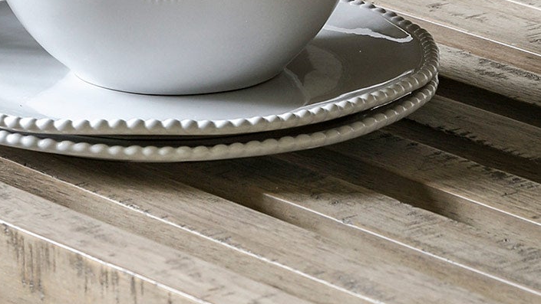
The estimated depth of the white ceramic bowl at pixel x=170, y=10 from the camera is 1.38 metres.
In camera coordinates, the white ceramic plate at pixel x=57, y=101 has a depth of 1.41 metres.
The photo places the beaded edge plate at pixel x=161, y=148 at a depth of 1.37 metres.
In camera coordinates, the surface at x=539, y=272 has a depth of 1.30 metres.
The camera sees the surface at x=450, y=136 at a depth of 1.48 metres.
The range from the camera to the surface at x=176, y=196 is 1.37 metres.
